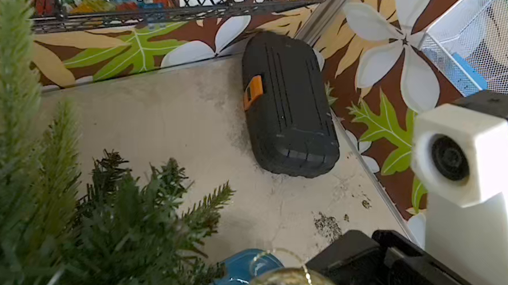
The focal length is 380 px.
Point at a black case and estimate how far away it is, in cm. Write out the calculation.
Location: (291, 127)
Edges: (268, 32), (302, 175)
Span in pixels = sqrt((302 - 268)^2 + (175 - 32)^2) = 147 px
Real span: about 25.1 cm
Distance from the camera = focal length * real span / span in pixels = 380 * 25.1 / 147 = 64.9 cm
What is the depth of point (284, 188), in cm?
61.9
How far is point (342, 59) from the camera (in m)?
0.825
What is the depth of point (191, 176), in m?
0.548
